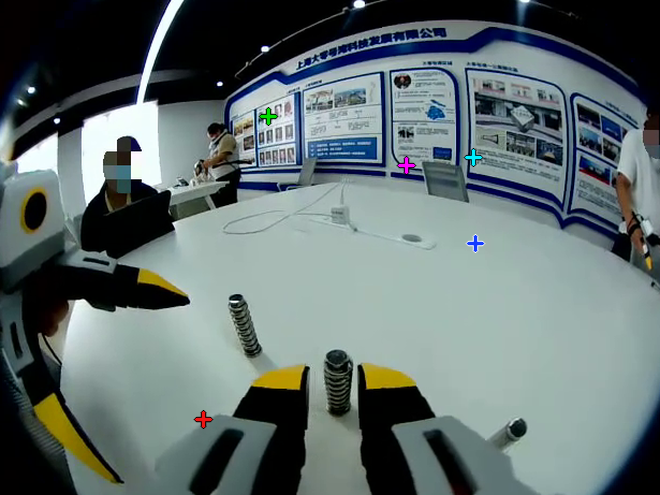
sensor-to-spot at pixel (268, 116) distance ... 303 centimetres
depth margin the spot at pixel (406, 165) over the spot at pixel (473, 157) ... 47 centimetres
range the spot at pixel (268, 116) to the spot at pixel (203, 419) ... 375 centimetres
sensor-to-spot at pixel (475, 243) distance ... 40 centimetres
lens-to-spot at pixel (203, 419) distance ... 10 centimetres
